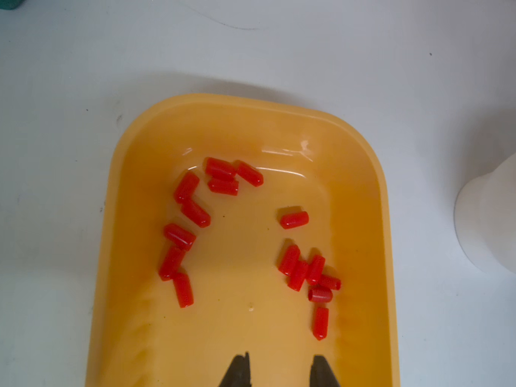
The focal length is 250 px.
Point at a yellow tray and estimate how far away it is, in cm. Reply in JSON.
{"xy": [164, 350], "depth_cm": 18.1}
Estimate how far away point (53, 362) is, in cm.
16.7
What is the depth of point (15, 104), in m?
0.184
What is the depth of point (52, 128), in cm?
18.8
